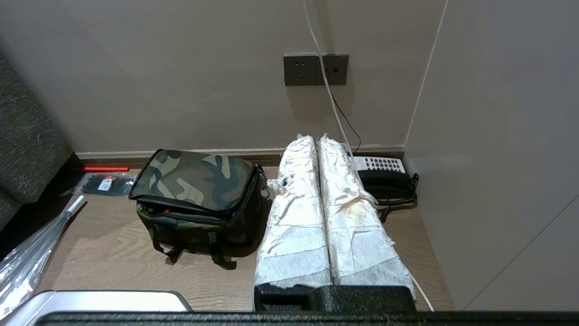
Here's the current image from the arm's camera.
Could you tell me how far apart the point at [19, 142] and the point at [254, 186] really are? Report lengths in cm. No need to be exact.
65
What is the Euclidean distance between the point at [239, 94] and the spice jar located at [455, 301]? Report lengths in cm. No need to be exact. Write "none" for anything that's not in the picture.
none
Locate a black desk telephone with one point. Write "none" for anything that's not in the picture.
[384, 178]
